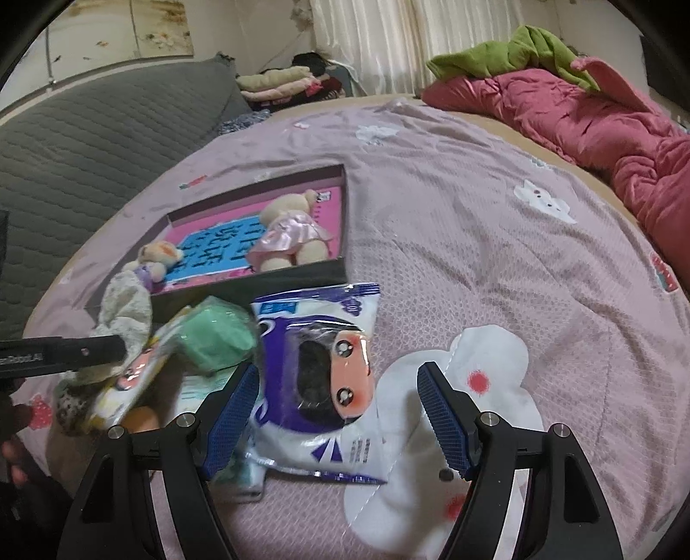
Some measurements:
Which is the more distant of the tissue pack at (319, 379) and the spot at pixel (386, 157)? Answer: spot at pixel (386, 157)
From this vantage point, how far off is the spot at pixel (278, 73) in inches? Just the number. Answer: 52.4
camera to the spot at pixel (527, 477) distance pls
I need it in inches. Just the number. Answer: 3.2
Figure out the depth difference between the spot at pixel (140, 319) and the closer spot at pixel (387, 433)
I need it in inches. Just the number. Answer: 1.2
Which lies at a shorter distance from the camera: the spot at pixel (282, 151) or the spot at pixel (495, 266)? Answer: spot at pixel (495, 266)
